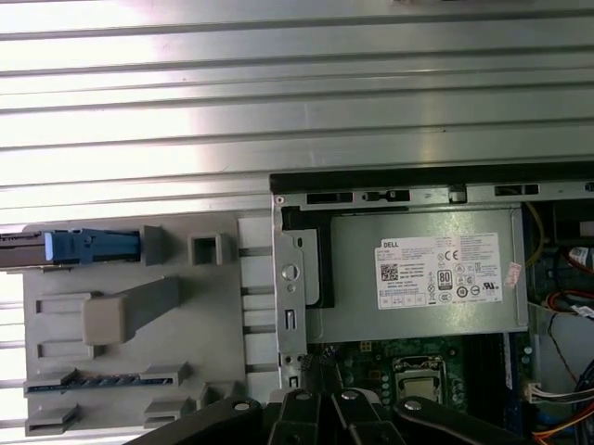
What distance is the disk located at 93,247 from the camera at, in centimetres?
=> 25.6 centimetres.
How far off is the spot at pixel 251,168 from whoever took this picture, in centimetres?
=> 38.0 centimetres.
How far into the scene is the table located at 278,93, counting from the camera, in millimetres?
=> 382 millimetres.
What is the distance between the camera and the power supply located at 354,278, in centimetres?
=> 22.2 centimetres.
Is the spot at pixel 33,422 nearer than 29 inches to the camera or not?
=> Yes.
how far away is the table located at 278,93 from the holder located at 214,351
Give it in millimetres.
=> 273 millimetres.
